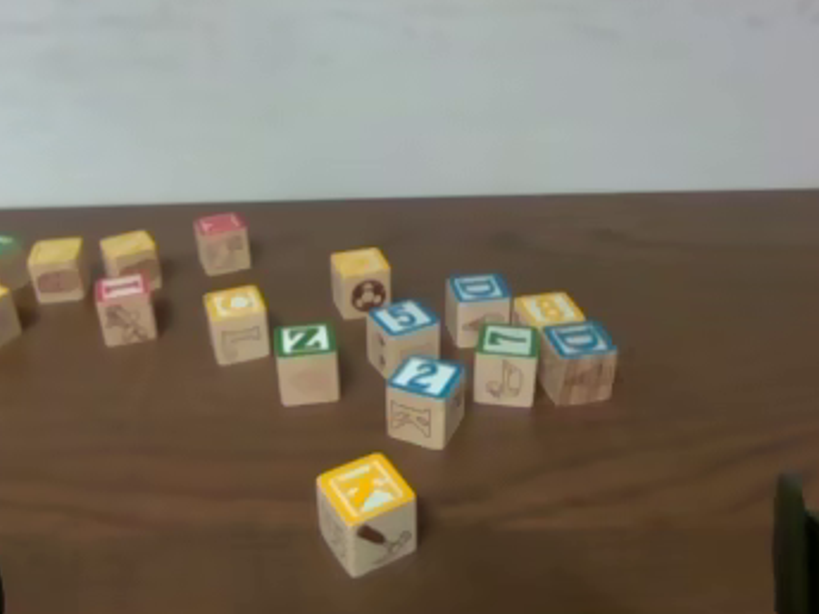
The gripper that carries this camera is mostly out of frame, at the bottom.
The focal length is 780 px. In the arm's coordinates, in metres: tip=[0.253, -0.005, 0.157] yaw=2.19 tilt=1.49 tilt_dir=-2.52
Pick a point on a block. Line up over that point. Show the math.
Block: pixel (365, 496)
Going straight down, the gripper lands: below the image
Offset right in the image ≈ -0.010 m
Offset up in the image ≈ 0.160 m
Image right, in the arm's axes = (cos(yaw), sin(yaw)) = (cos(2.19), sin(2.19)) = (-0.580, 0.814)
Image up, in the arm's axes = (-sin(yaw), cos(yaw)) = (-0.814, -0.580)
Move = offset right × image right + offset up × image up = -0.010 × (-0.580, 0.814) + 0.160 × (-0.814, -0.580) = (-0.124, -0.101) m
New position = tip + move = (0.253, -0.005) + (-0.124, -0.101) = (0.129, -0.106) m
Distance to move = √((-0.124)² + (-0.101)²) = 0.160 m
Lined up before moving (within 0.02 m)? 0.160 ≥ 0.02, so no
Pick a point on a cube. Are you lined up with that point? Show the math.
Cube: pixel (305, 341)
Going straight down, the gripper lands: below the image
Offset right in the image ≈ -0.042 m
Offset up in the image ≈ 0.268 m
Image right, in the arm's axes = (cos(yaw), sin(yaw)) = (cos(2.19), sin(2.19)) = (-0.580, 0.814)
Image up, in the arm's axes = (-sin(yaw), cos(yaw)) = (-0.814, -0.580)
Move = offset right × image right + offset up × image up = -0.042 × (-0.580, 0.814) + 0.268 × (-0.814, -0.580) = (-0.194, -0.190) m
New position = tip + move = (0.253, -0.005) + (-0.194, -0.190) = (0.059, -0.195) m
Distance to move = √((-0.194)² + (-0.190)²) = 0.272 m
Lined up (within 0.02 m)? 0.272 ≥ 0.02, so no
